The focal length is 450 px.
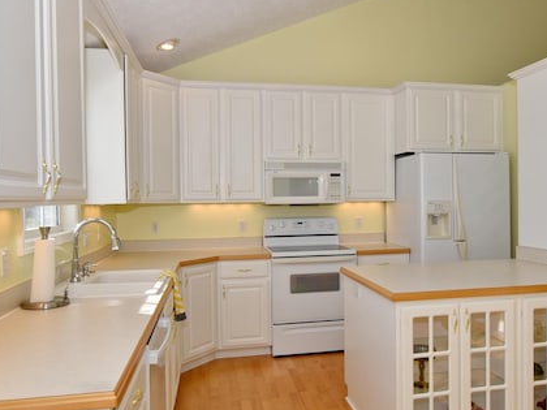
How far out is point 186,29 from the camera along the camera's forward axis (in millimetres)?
3366

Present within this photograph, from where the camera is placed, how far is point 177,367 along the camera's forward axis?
290 cm

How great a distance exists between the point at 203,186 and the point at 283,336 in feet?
4.64

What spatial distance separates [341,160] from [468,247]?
132 centimetres

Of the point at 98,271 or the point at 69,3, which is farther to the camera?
the point at 98,271

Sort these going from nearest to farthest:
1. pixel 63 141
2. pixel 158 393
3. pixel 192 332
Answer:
pixel 63 141 → pixel 158 393 → pixel 192 332

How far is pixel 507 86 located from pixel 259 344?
3173 mm

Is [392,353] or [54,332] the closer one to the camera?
[54,332]

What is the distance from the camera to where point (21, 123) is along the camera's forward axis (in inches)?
48.1

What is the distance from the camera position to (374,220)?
445cm

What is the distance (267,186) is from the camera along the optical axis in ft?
12.9

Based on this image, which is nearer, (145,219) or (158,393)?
(158,393)

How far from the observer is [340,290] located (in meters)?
3.83

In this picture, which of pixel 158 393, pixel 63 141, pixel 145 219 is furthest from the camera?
pixel 145 219

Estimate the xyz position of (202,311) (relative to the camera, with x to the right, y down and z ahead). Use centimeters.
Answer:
(-55, 84, 361)

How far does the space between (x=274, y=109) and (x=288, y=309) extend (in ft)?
5.59

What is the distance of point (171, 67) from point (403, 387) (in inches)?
129

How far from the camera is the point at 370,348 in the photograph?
2462 mm

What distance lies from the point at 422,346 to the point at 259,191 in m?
2.13

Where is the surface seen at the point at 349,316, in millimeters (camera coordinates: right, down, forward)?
(477, 695, 2796)

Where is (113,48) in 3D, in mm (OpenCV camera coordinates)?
(-856, -845, 2516)

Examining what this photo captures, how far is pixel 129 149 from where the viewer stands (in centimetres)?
285

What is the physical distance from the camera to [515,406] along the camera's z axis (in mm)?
2232
